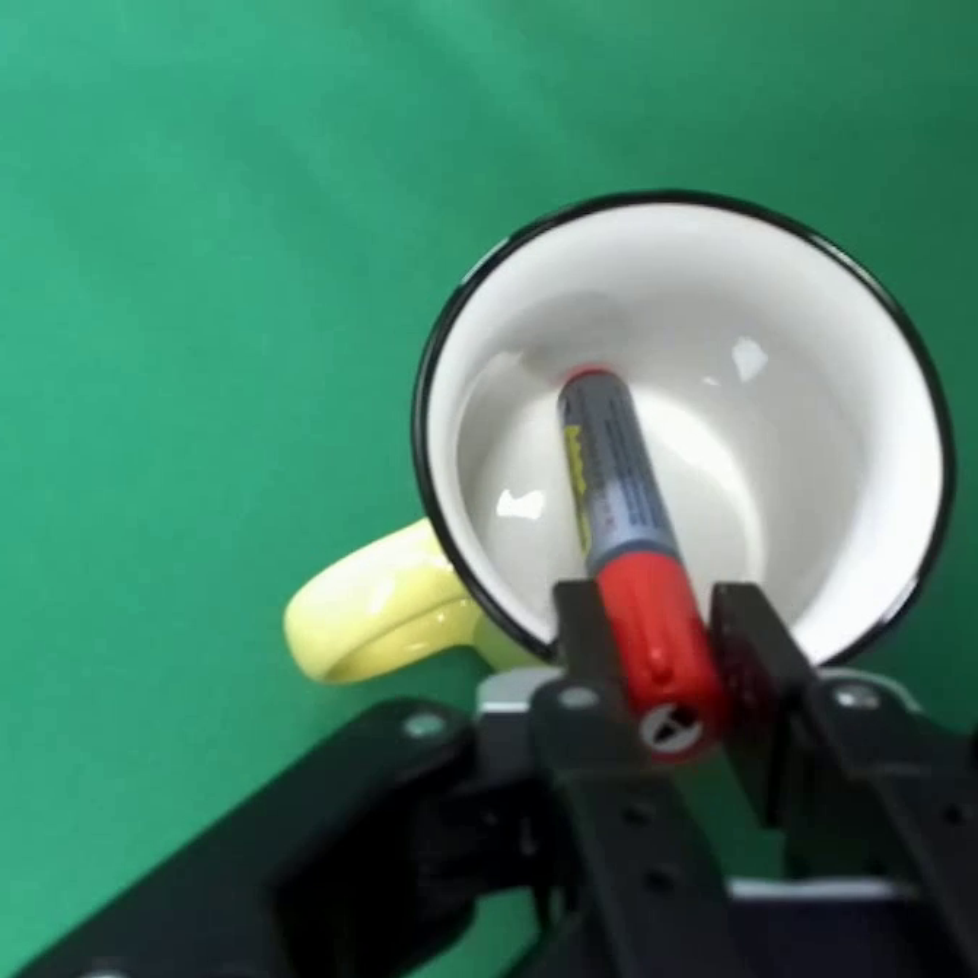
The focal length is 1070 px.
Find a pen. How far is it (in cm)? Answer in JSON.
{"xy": [615, 475], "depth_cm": 18.2}
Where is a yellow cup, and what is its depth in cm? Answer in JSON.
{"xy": [822, 350], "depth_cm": 18.8}
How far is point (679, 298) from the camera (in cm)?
19.7
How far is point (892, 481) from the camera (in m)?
0.179
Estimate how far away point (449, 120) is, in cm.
29.3
